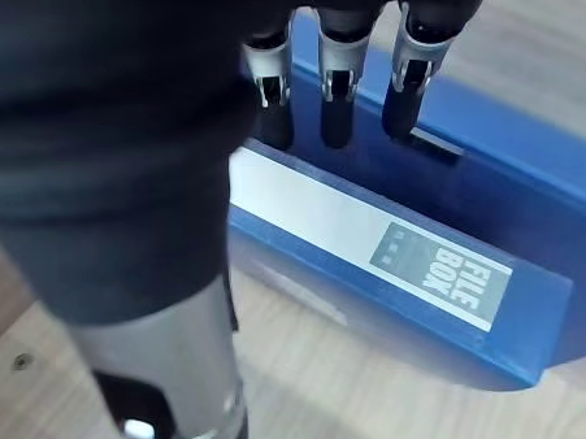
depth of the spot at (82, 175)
45 mm

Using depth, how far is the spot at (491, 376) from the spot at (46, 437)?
337 mm

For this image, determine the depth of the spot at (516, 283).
140 mm

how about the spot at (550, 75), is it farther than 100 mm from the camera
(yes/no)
yes

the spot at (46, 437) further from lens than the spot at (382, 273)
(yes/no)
yes

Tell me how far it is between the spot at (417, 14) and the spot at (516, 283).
96 mm

